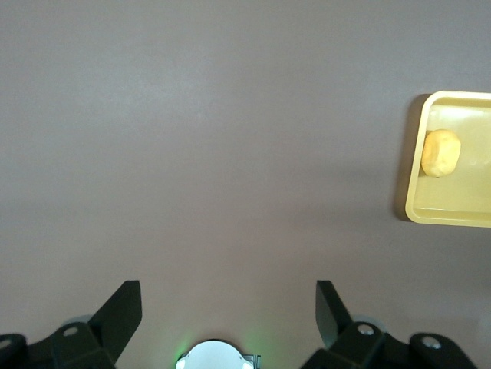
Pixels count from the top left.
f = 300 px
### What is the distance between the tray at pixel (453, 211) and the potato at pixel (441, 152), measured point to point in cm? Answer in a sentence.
I get 15.1 centimetres.

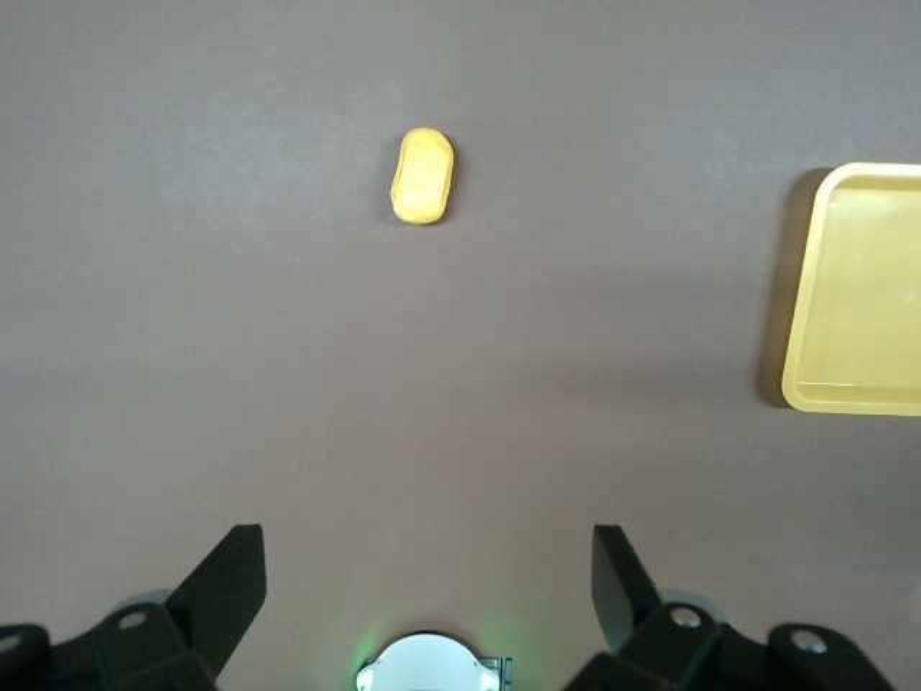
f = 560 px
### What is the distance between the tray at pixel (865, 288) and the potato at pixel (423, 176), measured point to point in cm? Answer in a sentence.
I get 49.2 centimetres.

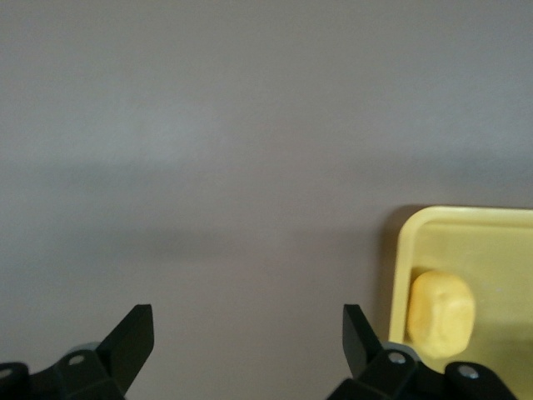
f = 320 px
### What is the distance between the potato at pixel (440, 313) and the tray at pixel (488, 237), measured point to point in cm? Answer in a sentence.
I get 10.5 centimetres.

